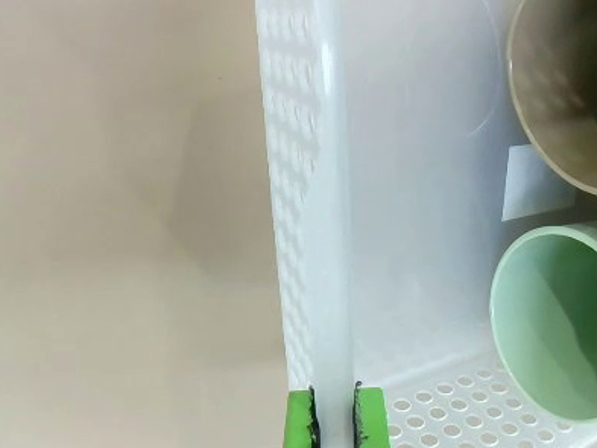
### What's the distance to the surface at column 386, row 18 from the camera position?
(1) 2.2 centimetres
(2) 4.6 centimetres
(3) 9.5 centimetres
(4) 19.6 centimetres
4

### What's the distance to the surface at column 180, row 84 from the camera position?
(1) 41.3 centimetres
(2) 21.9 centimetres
2

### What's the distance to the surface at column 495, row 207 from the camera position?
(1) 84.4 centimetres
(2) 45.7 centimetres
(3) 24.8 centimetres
3

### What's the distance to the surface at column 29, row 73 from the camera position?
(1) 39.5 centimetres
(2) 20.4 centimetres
2

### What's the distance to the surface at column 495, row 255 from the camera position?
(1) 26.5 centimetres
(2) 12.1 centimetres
1

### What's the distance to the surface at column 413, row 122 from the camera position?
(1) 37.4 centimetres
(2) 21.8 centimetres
2

